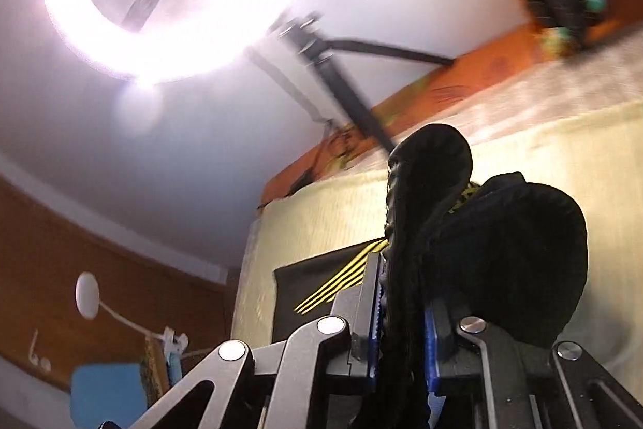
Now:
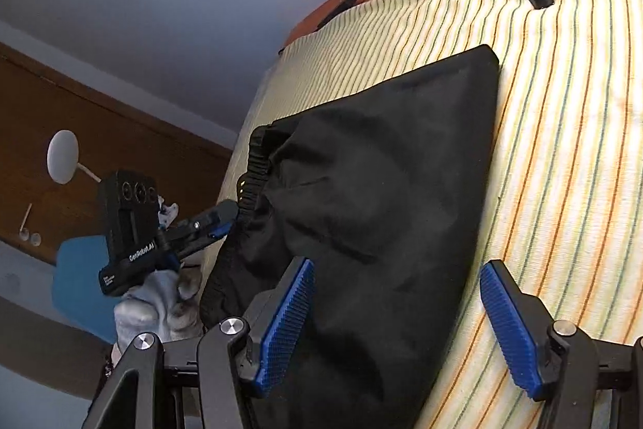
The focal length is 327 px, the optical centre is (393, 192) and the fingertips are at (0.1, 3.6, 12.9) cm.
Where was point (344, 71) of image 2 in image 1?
[315, 234]
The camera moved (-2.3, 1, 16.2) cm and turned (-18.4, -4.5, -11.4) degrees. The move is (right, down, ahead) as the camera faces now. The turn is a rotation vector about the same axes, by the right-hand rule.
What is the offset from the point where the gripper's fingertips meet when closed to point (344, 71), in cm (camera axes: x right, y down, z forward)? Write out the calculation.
Same point in image 1: (315, 234)
Lens distortion: too large to triangulate
Estimated depth ≈ 28.3 cm
Right of the camera ≈ -4.4 cm
Down from the camera ≈ -11.1 cm
From the fingertips = (right, down, depth) - fingertips = (-4.4, -11.1, 28.3) - (0.1, 3.6, 12.9) = (-4.5, -14.7, 15.4) cm
Between the fingers? no
